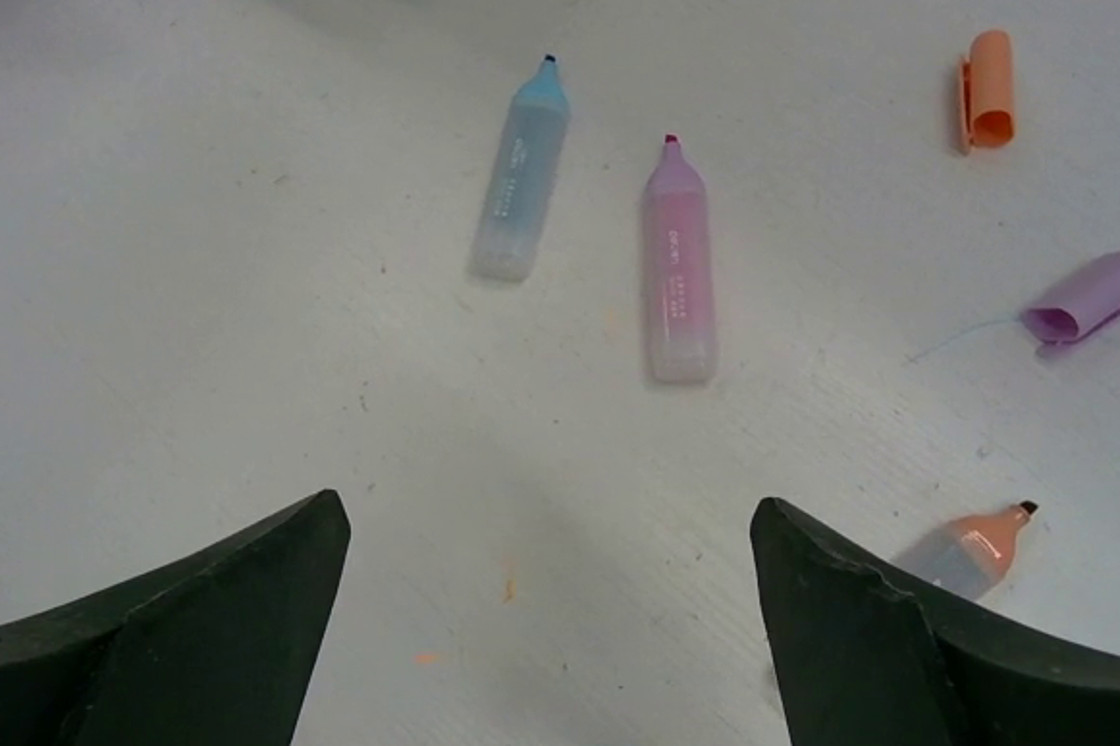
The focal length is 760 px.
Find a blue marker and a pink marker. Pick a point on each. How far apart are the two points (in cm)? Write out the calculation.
Blue marker: at (515, 207), depth: about 29.4 cm
Pink marker: at (675, 207), depth: about 28.7 cm
Difference across the image: about 6.2 cm
Depth difference = 29.4 - 28.7 = 0.7 cm
Total distance = sqrt(difference across the image^2 + depth difference^2) = sqrt(6.2^2 + 0.7^2) = 6.2 cm
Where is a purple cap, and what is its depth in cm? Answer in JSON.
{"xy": [1103, 290], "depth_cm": 25.5}
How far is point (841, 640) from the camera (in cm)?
10.2
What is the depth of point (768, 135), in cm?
30.7
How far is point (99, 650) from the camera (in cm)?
7.5
